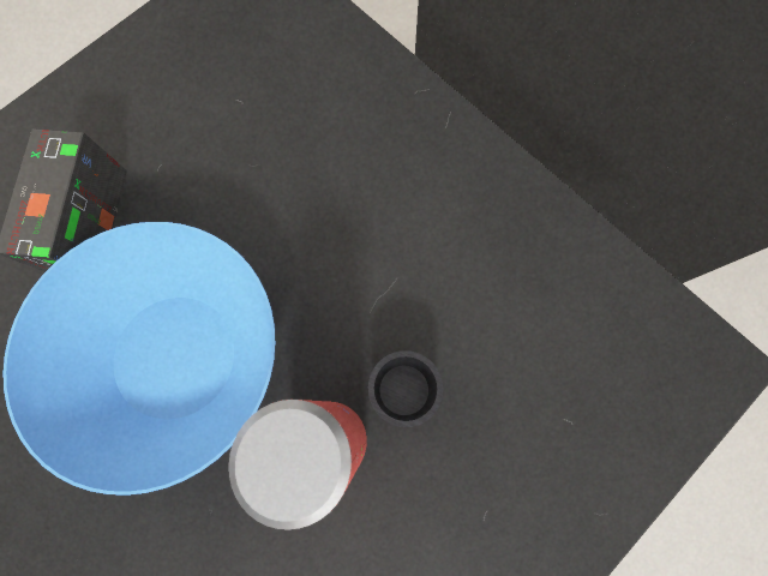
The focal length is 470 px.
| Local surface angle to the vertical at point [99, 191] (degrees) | 0 |
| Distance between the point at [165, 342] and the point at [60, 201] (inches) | 5 |
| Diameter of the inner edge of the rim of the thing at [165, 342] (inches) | 6 |
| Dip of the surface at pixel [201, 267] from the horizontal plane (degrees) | 48 |
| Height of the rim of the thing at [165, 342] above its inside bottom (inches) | 2 |
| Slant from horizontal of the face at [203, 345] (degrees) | 0 |
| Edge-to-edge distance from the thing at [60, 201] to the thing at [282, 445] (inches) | 7 |
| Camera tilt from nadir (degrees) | 14 |
